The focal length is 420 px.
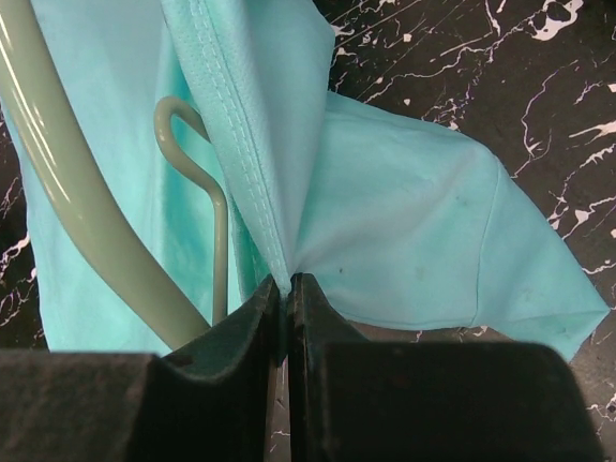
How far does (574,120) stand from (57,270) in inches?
16.10

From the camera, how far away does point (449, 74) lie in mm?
291

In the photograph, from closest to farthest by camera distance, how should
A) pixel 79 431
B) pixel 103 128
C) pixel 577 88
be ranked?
pixel 79 431 → pixel 577 88 → pixel 103 128

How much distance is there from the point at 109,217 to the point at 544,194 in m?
0.258

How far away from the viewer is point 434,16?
0.983ft

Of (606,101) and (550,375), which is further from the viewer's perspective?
(606,101)

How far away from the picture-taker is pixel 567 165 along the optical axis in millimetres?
261

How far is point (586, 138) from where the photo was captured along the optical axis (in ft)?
0.850

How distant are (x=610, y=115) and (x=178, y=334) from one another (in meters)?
0.283

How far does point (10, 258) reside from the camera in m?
0.401

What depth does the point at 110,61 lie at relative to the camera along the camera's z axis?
1.210 ft

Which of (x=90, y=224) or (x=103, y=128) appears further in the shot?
(x=103, y=128)

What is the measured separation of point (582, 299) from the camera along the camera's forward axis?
0.239m

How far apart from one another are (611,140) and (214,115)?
0.250 m

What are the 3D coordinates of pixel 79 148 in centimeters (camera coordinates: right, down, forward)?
(-4.8, -1.7, 8.9)

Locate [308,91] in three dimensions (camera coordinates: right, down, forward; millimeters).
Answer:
(0, -65, 196)

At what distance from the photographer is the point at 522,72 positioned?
276 millimetres
